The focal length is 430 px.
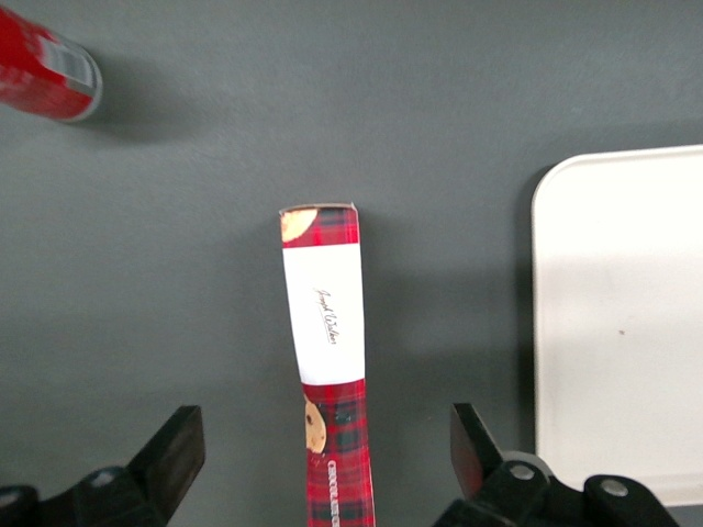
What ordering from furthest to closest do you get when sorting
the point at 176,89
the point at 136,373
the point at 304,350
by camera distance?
the point at 136,373
the point at 176,89
the point at 304,350

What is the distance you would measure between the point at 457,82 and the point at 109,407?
34.1 centimetres

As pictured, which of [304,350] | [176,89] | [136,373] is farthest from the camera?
[136,373]

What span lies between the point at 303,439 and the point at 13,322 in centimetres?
22.6

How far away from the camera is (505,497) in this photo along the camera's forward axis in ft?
0.304

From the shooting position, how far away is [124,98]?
28.5cm

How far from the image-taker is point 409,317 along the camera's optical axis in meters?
0.308

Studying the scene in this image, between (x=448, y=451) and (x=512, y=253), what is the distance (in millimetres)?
157

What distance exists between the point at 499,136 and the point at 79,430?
37.2 cm

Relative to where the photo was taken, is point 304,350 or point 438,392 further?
point 438,392

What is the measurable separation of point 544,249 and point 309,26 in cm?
22.1

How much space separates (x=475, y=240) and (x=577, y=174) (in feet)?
0.272

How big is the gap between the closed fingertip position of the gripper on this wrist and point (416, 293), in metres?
0.157

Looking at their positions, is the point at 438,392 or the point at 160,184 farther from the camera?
the point at 438,392

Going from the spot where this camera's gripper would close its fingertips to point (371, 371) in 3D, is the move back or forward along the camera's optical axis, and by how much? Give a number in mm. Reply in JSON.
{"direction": "forward", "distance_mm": 149}

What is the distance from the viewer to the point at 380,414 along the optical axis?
1.040 feet

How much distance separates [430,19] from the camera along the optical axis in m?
0.281

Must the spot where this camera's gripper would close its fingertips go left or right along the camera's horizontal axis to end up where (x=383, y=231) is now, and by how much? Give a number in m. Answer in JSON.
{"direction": "right", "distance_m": 0.033}

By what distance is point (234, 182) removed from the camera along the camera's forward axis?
293mm

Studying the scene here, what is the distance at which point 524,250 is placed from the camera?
0.992ft

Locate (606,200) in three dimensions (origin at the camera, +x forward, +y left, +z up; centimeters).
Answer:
(29.5, -17.6, 4.8)

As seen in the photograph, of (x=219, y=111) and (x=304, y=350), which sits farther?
(x=219, y=111)

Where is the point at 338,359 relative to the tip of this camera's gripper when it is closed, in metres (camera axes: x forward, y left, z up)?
(0.055, -0.004, 0.006)

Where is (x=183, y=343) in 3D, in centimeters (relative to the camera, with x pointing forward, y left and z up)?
(30.8, 12.4, -5.4)

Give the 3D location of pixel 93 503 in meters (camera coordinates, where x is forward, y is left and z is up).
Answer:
(0.094, 0.058, -0.052)

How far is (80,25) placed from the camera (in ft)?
0.913

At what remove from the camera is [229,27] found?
279 millimetres
